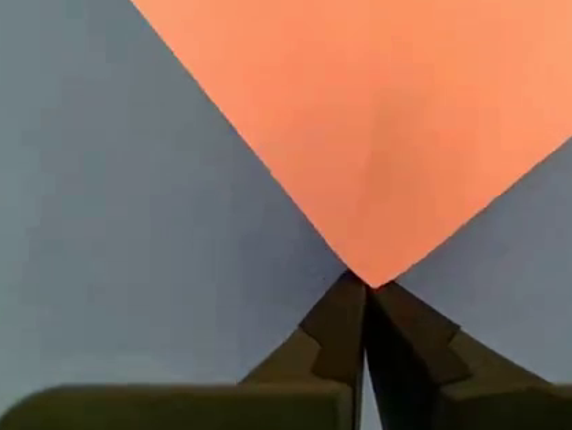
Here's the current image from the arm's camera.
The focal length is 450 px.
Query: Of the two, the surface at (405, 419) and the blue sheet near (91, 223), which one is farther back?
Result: the blue sheet near (91, 223)
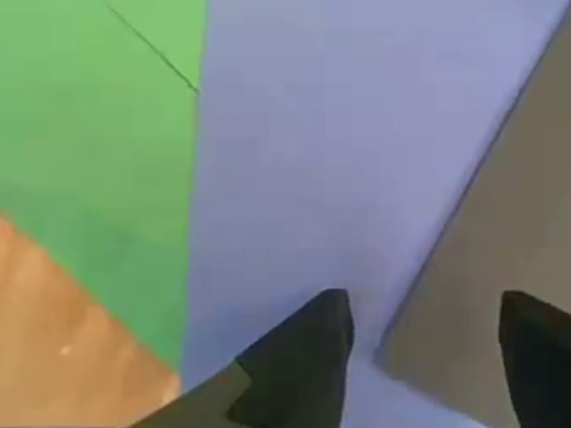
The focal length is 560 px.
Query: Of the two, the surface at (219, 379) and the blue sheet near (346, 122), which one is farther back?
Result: the blue sheet near (346, 122)
